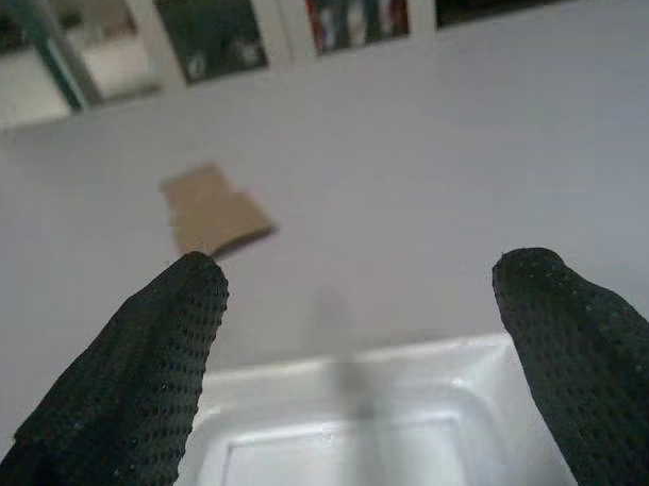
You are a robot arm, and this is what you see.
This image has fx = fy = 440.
Question: Measure how far the spot at 342,32 and the spot at 145,353 are from each other. In millimeters, please.
Answer: 1133 mm

Question: I'd like the distance from the camera to the spot at 403,367. In millimeters, please.
Answer: 164 mm

Question: I need to know which of the spot at 434,471 and the spot at 197,288 is farther from the camera.
Answer: the spot at 434,471

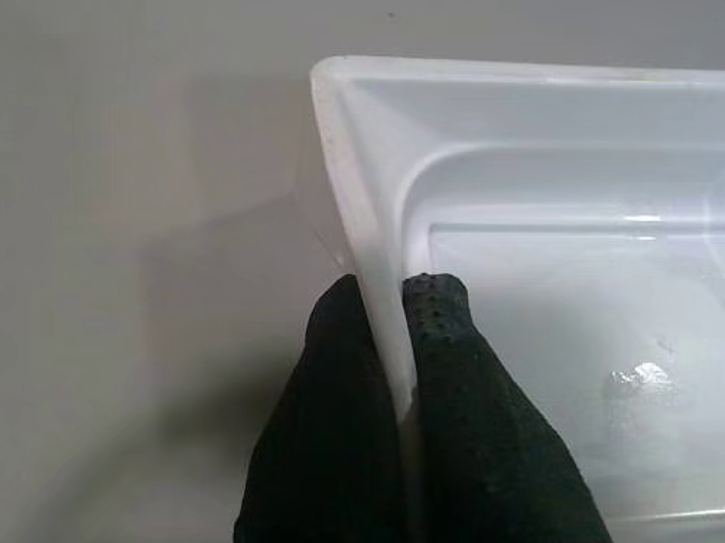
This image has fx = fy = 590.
Question: Measure how far the spot at 621,252 and the spot at 474,210 are from each other. In millimeters, please.
Answer: 37 mm

Question: I'd like the distance from the camera to the spot at 374,192. In millimeters, please.
Answer: 89 mm

Question: I need to know which of the spot at 719,504 and the spot at 377,215 is farther from the camera.
Answer: the spot at 719,504

